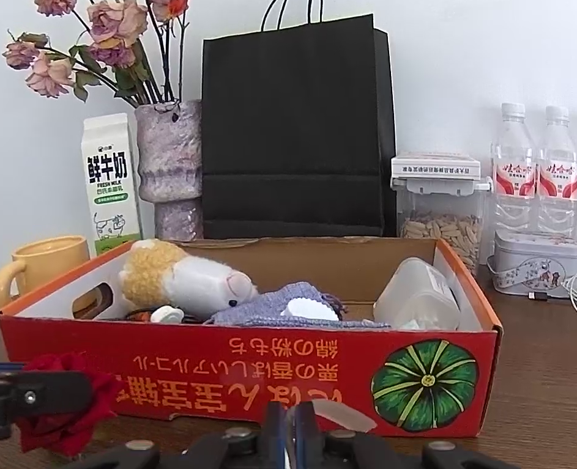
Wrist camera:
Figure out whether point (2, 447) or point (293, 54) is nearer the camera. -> Point (2, 447).
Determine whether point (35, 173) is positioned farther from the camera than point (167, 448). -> Yes.
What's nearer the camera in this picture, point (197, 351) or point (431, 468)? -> Point (431, 468).
